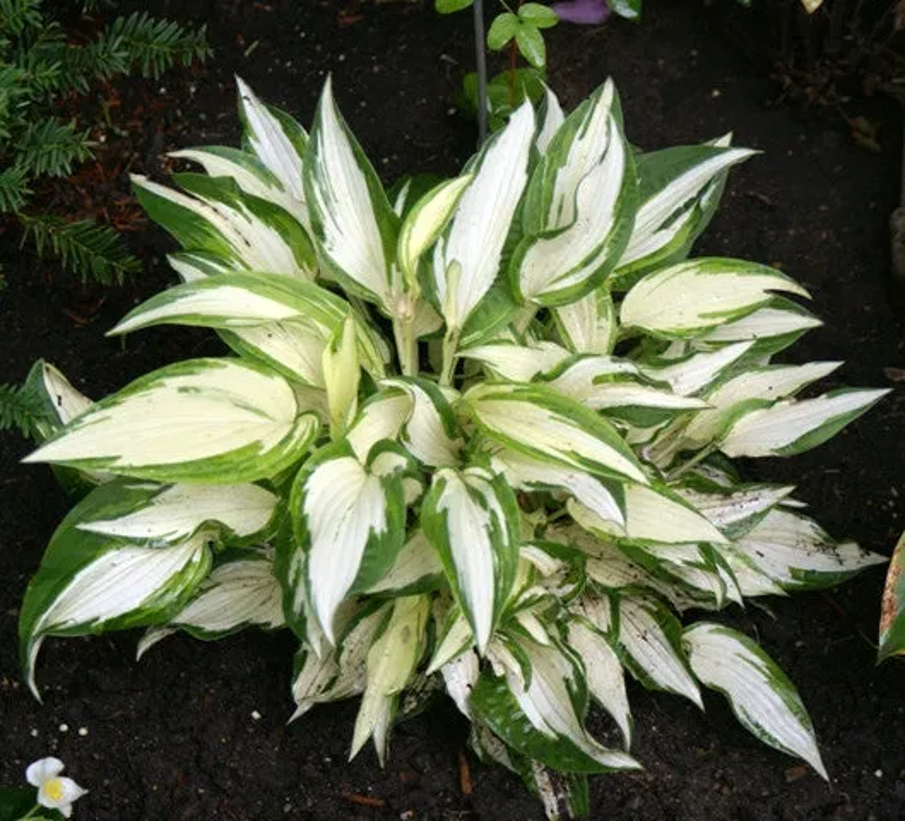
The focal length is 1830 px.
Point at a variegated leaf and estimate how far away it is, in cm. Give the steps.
Position in the image: (190, 425)
Edge pixels: (26, 459), (310, 414)
Apparent size = √((310 - 26)² + (459 - 414)²) = 288 px
Actual size ≈ 14.5 cm
Depth = focal length × actual size / apparent size = 1830 × 14.5 / 288 = 92.1 cm
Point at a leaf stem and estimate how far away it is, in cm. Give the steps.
Position in the image: (406, 346)
Edge pixels: (401, 318), (411, 375)
Apparent size = √((411 - 401)² + (375 - 318)²) = 58 px
Actual size ≈ 3.2 cm
Depth = focal length × actual size / apparent size = 1830 × 3.2 / 58 = 101.0 cm
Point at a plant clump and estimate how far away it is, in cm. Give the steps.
Position in the image: (459, 438)
Edge pixels: (35, 390), (876, 561)
Apparent size = √((876 - 35)² + (561 - 390)²) = 858 px
Actual size ≈ 46.6 cm
Depth = focal length × actual size / apparent size = 1830 × 46.6 / 858 = 99.4 cm
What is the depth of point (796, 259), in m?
1.220
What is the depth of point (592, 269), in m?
0.984
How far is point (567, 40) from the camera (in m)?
1.286
